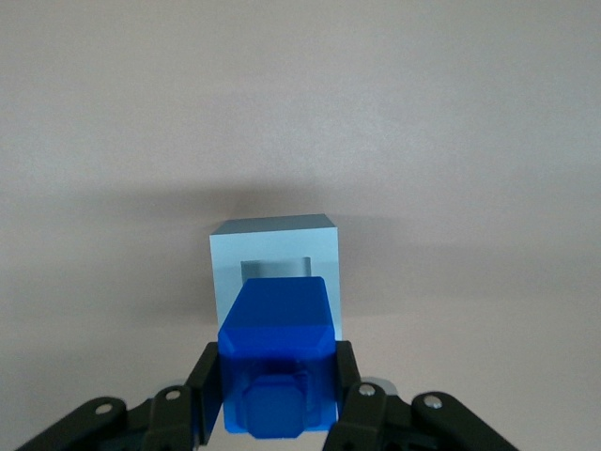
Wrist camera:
Quick one: depth of the surface at (358, 53), in cm? Just the number.
31.2
So which is further, the surface at (492, 332) or the surface at (386, 40)?
surface at (492, 332)
Calculate the distance from the surface at (492, 332) to the surface at (358, 53). Give it in cm. Just the number.
29.7
